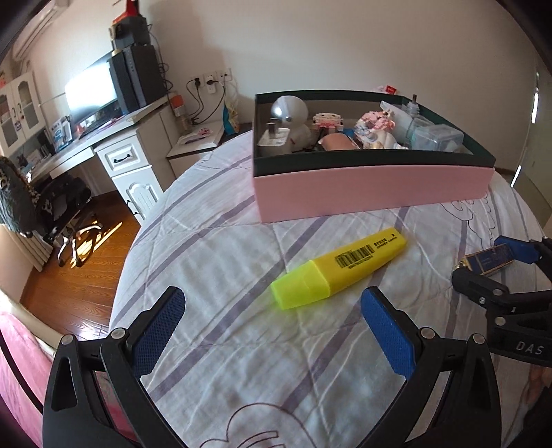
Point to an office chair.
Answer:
(65, 214)

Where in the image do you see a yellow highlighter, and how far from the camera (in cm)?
[340,267], 12.3 cm

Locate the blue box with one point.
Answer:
[488, 260]

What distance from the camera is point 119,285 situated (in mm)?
145

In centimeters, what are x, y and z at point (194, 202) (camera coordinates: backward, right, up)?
(-20.3, -7.6, 2.4)

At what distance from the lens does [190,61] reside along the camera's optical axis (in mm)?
926

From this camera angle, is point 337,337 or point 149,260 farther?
point 149,260

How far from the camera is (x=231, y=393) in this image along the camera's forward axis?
0.287ft

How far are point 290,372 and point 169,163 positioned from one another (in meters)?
1.184

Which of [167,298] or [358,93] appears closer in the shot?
[167,298]

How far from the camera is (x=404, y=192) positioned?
0.526ft

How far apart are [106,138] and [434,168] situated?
1181 millimetres

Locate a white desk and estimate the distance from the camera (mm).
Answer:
(114,151), 777 mm

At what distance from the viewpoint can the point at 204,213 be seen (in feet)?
0.623

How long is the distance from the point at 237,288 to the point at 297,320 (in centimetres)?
4.5

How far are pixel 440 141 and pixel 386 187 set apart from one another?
0.095m

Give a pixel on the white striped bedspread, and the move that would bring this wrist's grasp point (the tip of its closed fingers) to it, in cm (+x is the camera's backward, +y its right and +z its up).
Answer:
(224,241), offset (-3.4, -3.6, 2.3)

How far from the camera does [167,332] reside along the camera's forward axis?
8.5cm

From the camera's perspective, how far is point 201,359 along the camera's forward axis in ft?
0.334

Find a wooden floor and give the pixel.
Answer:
(79, 275)

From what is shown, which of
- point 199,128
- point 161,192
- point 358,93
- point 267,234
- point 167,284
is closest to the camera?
point 167,284

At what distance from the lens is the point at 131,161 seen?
2.732 ft

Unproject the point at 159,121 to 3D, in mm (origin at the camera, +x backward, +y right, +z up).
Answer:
(-913, -589, 555)
